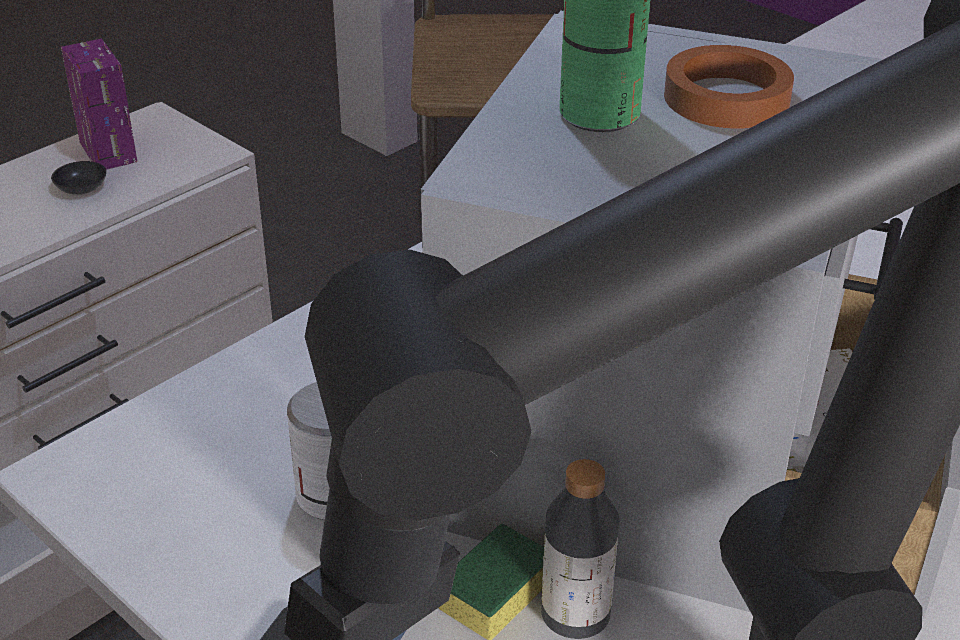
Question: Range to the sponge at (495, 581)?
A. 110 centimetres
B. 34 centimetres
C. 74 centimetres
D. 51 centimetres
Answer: A

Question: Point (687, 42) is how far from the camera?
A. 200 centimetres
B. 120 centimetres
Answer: B

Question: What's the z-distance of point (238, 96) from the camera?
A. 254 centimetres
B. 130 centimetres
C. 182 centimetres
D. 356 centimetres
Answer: D

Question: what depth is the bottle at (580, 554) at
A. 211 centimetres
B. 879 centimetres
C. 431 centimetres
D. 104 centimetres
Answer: D

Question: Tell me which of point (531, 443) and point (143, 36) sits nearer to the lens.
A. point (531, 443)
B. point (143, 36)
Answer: A

